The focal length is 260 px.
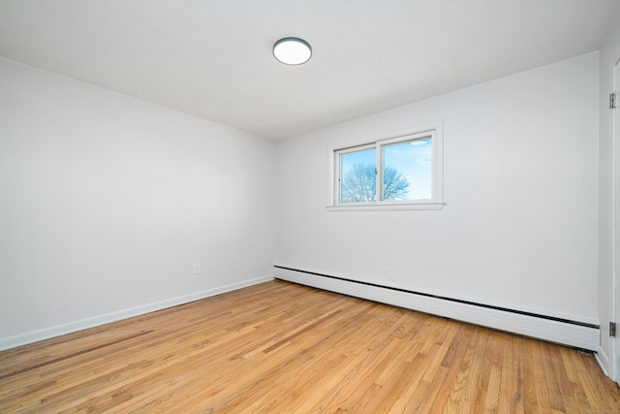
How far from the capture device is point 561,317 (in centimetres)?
216

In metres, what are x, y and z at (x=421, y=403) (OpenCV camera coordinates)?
(0.65, 1.15, 1.50)

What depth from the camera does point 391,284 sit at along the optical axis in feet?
10.4

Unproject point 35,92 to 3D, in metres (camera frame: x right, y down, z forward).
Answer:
(-2.48, -1.03, 2.32)

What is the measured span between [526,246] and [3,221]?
4.57 meters

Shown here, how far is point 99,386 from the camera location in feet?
5.50

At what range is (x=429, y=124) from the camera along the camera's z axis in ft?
9.56

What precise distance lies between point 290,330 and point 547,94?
3.18 metres

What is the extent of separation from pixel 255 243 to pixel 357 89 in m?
2.79

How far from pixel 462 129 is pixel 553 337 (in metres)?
2.04

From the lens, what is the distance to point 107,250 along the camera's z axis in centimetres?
269

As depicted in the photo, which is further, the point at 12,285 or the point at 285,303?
the point at 285,303

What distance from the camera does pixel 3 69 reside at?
7.14 feet

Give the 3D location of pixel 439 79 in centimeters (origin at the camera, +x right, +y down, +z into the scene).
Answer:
(128, -125, 253)

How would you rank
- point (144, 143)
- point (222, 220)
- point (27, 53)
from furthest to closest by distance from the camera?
point (222, 220) → point (144, 143) → point (27, 53)

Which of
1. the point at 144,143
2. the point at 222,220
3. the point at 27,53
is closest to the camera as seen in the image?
the point at 27,53

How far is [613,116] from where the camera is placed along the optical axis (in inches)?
67.6

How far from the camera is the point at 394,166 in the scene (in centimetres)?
331

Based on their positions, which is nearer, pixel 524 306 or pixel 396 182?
pixel 524 306

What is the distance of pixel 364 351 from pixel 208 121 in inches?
134

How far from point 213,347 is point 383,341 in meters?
1.46

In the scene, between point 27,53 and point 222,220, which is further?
point 222,220

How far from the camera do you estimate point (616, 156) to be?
1.67 metres
